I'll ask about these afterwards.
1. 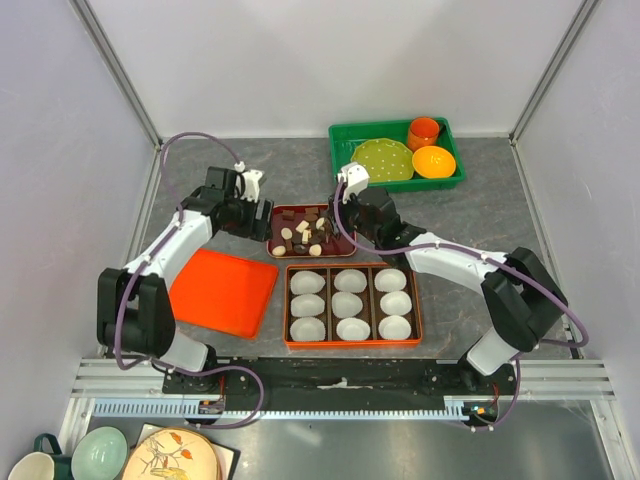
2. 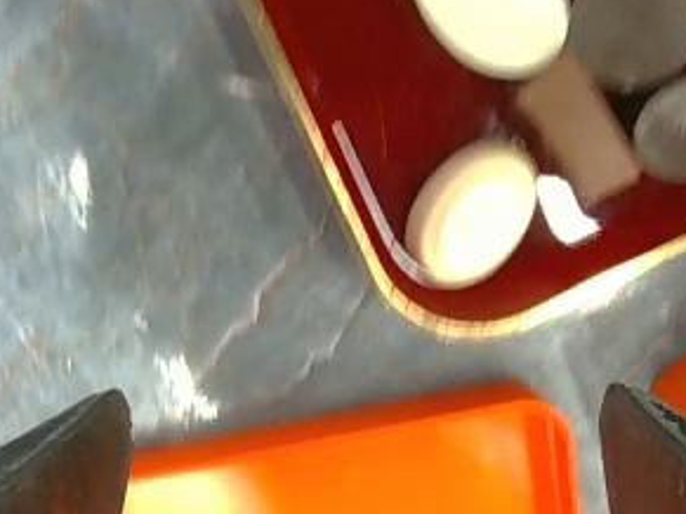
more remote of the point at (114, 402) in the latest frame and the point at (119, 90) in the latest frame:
The point at (119, 90) in the latest frame.
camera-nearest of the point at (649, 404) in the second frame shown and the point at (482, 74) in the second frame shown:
The point at (649, 404) in the second frame shown.
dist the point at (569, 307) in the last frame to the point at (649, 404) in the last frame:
12.2 cm.
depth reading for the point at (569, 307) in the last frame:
25.0 cm.
